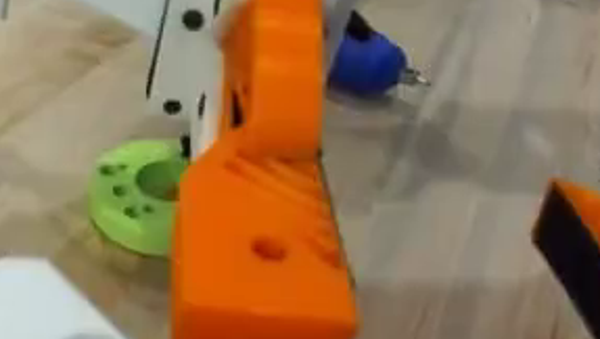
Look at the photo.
**Question:** What's the camera depth reading for the surface at (521, 235) in millimetres?
**Answer:** Approximately 475 mm.

**Question:** The surface at (268, 325) and the surface at (199, 15): distance in millimetres?
**Answer:** Approximately 152 mm.

**Question:** Which of these two is further from the camera: the surface at (199, 15), the surface at (210, 206)?
**Answer:** The surface at (199, 15).

**Question:** What's the distance from my viewpoint to the surface at (412, 82) in millimetres?
**Answer:** Approximately 603 mm.

**Question:** In terms of distance to the camera, which is greater: the surface at (268, 325) or the surface at (174, 82)?
**Answer:** The surface at (174, 82).

